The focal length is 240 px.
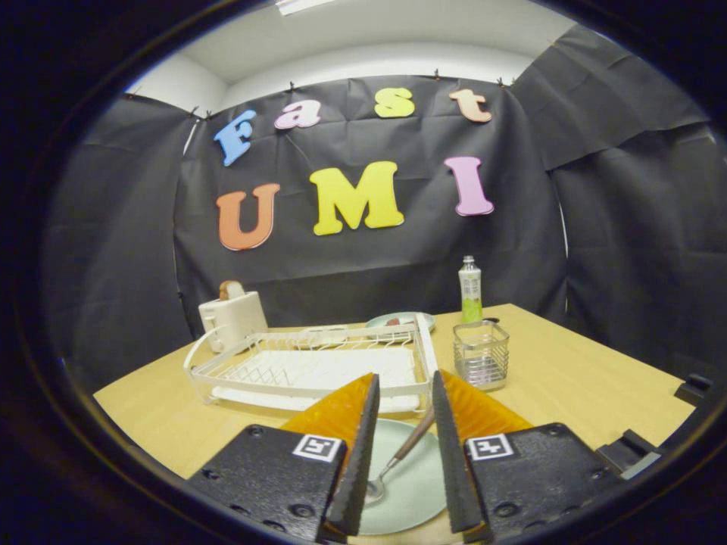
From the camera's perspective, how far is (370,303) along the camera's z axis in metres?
0.90

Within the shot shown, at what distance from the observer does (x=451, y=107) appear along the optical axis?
83.6 centimetres

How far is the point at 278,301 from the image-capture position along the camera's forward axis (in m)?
0.93

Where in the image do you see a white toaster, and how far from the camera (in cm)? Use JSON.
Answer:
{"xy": [231, 319], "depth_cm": 58.1}

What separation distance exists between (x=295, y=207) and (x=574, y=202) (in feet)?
3.73

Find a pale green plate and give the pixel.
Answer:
(413, 484)

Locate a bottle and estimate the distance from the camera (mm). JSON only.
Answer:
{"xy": [470, 292], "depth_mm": 584}

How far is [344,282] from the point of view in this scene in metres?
0.91

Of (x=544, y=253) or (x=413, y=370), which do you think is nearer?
(x=413, y=370)

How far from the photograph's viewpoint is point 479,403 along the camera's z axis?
88mm

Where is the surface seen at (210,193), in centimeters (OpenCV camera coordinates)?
(-74.0, -41.9, 91.6)

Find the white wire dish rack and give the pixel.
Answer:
[310,366]

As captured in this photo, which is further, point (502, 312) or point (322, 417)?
point (502, 312)

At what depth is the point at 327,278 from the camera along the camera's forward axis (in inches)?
35.93

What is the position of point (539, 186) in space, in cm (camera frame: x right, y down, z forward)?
(74.5, -45.1, 79.8)

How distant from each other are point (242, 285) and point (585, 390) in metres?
1.11

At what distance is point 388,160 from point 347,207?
0.911ft

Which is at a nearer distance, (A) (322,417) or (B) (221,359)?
(A) (322,417)

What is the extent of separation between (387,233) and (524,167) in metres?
0.71

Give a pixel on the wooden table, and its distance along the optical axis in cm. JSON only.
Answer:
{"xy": [582, 378], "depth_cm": 21.8}

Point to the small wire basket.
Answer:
[480,354]

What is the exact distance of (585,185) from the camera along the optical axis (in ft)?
1.89

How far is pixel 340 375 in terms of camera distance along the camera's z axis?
15.78 inches
